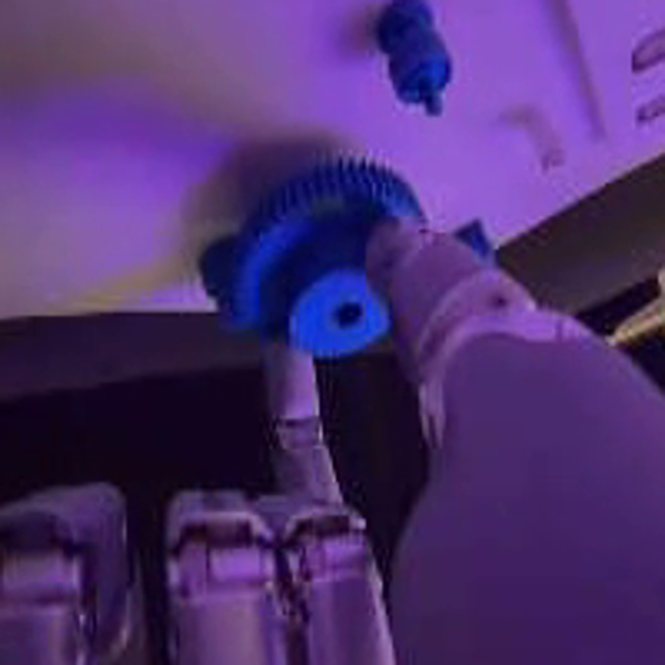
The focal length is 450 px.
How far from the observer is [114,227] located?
13.0 cm

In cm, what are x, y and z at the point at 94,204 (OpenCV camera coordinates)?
(-6.6, -3.0, 11.7)

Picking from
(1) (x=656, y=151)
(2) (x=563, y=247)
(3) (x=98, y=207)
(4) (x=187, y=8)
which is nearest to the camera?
(4) (x=187, y=8)

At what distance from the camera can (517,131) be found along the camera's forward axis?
153mm

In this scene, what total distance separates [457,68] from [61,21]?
9.7 centimetres

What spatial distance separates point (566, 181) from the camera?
7.92 inches

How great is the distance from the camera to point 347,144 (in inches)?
5.41

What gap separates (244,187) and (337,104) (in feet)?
0.119

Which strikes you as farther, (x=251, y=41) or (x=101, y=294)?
(x=101, y=294)

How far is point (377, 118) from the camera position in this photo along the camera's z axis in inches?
5.10

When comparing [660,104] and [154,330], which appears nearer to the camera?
[660,104]

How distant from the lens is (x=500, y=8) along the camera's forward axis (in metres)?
0.101

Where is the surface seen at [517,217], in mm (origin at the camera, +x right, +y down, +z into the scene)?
(96, -52, 227)

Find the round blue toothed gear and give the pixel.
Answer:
(314, 270)

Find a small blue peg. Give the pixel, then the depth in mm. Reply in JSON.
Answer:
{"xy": [417, 54], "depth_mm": 93}

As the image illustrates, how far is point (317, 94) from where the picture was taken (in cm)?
11.5

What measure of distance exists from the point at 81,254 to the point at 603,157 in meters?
0.214

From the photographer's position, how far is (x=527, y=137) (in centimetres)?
15.8

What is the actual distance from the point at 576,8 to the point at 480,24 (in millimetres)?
25
